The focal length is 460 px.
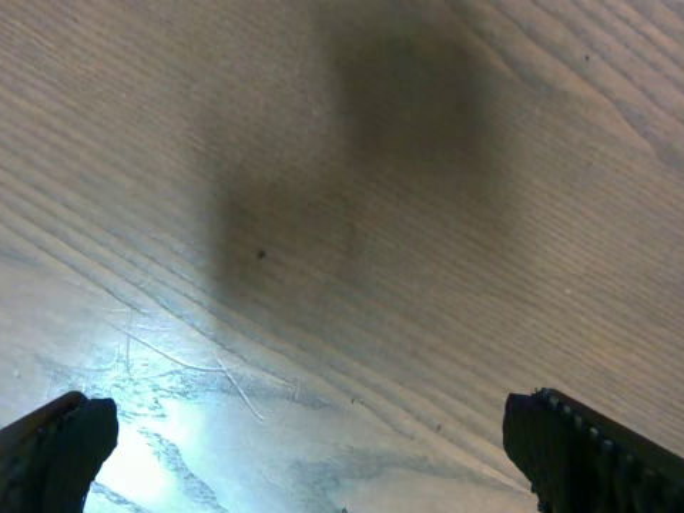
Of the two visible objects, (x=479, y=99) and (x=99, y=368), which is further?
(x=479, y=99)

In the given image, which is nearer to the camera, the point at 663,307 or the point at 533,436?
the point at 533,436

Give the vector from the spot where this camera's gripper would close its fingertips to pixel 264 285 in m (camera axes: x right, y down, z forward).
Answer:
(-0.028, -0.021, 0.110)

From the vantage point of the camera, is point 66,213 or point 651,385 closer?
point 66,213

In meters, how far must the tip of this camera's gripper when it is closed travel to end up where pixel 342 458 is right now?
0.13

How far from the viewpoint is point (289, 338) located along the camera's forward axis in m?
0.21

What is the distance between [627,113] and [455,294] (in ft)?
0.42

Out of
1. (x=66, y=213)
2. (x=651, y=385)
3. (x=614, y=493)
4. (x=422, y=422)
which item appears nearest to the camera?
(x=614, y=493)

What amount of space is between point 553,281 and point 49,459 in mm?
220

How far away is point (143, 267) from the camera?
0.20m

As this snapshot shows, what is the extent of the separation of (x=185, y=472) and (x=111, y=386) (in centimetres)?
5.0

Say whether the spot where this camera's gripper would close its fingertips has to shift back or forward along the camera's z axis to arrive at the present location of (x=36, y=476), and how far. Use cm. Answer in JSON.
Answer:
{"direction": "back", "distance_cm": 2.2}

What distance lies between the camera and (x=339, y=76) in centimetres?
21.2

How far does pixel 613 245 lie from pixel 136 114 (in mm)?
236

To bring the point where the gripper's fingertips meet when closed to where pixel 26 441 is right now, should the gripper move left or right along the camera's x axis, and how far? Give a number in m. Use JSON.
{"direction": "left", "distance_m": 0.043}

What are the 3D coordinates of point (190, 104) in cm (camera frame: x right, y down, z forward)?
(-6.7, -6.7, 19.9)

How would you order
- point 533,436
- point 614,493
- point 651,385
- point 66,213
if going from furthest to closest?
1. point 651,385
2. point 66,213
3. point 533,436
4. point 614,493

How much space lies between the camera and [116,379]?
7.58 inches

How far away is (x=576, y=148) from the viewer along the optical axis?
0.23 metres

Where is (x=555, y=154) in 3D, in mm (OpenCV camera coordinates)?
(104, -50, 233)

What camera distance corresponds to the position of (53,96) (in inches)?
7.41

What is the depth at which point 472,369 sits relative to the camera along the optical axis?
0.22 meters

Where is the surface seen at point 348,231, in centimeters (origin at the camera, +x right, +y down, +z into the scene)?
(0.3, -1.1, 21.2)

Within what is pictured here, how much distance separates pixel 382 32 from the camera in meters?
0.22

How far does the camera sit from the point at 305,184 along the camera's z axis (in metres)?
0.21

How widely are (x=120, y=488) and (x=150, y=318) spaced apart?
75mm
